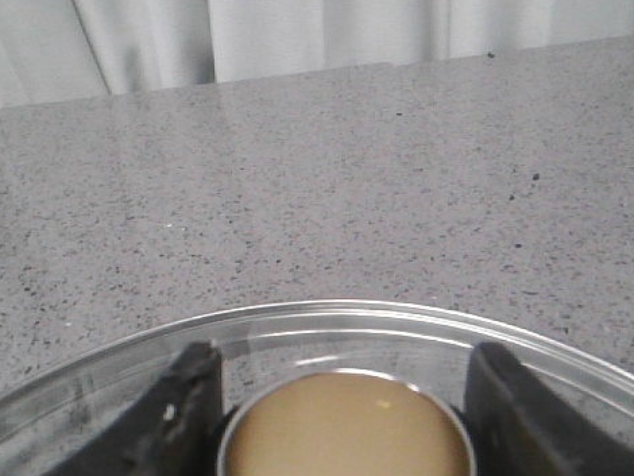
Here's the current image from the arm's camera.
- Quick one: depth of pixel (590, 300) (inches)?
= 9.8
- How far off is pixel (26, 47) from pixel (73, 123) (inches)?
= 2.8
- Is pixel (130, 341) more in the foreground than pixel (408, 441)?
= No.
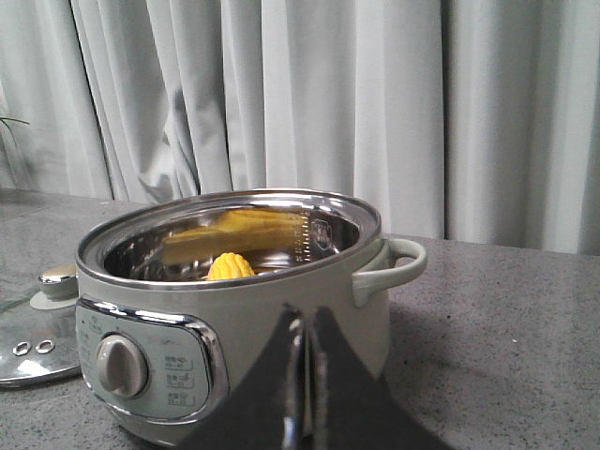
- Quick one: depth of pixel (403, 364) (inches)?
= 15.7
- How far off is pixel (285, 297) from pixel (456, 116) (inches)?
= 19.3
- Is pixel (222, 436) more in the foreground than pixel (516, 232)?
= Yes.
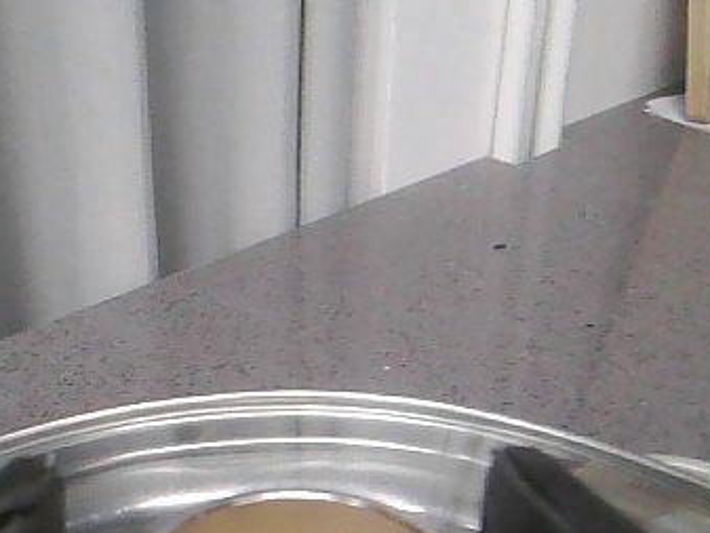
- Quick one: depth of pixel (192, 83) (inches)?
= 24.6
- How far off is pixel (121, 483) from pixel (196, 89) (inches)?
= 17.1
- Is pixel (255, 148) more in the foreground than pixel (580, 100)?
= Yes.
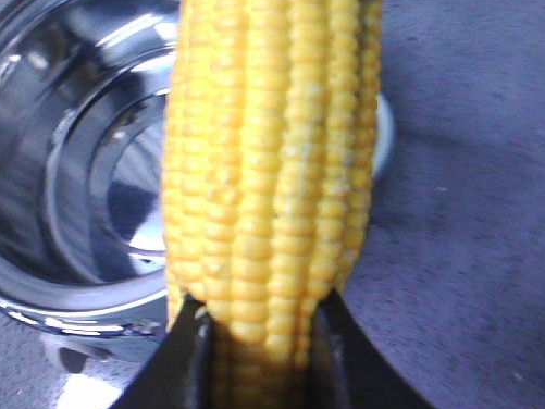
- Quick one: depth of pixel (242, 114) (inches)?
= 3.7
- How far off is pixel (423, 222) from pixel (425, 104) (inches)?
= 3.6
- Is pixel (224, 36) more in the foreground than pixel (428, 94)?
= Yes.
